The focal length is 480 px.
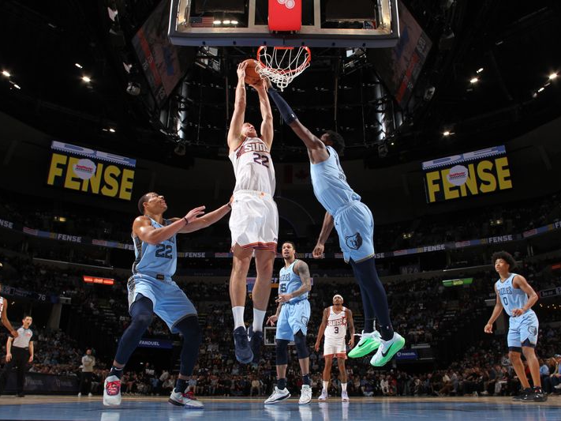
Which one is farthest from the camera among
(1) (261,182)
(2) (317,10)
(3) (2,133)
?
(3) (2,133)

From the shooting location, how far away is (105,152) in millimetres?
29495

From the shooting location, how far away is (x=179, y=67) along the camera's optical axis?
62.4 feet

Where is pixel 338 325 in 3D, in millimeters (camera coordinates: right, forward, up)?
(1192, 9828, -2336)

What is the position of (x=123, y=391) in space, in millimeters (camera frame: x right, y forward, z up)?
(-7283, 22478, -8384)

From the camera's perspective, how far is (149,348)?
28.3 m

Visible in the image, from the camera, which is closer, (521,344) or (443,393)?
(521,344)

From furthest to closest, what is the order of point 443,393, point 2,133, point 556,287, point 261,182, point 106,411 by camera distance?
point 2,133
point 556,287
point 443,393
point 261,182
point 106,411

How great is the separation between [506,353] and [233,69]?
732 inches

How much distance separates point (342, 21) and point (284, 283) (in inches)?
174

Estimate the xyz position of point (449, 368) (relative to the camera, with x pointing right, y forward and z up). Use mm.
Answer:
(8321, 23652, -7778)

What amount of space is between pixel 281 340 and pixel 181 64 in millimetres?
14098

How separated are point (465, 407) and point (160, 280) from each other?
3785mm

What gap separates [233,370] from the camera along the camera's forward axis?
77.9 feet

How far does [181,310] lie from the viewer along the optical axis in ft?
17.8

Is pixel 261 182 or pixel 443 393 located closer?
pixel 261 182

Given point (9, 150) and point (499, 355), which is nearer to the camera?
point (499, 355)

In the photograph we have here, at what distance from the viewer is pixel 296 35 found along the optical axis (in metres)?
6.50

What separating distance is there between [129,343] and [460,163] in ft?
89.4

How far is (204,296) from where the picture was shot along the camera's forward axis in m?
32.6

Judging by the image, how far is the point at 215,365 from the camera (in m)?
23.9

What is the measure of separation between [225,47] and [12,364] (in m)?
15.7

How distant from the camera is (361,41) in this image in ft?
21.4
